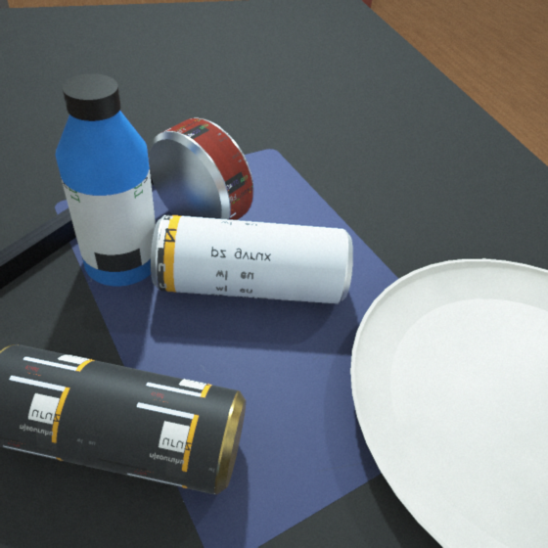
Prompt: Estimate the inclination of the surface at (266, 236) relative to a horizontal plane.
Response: 6 deg.

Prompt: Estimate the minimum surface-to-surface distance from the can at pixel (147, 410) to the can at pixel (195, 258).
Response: 72 mm.

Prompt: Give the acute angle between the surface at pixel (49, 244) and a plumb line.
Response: 0 deg.

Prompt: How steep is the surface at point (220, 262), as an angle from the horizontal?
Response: 52 deg.

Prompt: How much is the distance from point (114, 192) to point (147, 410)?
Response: 136 mm.

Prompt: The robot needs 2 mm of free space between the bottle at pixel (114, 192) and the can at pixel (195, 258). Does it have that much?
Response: Yes.

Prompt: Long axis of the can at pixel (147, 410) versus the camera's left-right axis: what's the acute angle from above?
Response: 10 deg.

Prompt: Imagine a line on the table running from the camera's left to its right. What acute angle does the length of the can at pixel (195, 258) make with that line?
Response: 1 deg.

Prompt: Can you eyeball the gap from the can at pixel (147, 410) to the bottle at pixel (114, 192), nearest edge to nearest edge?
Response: 81 mm.

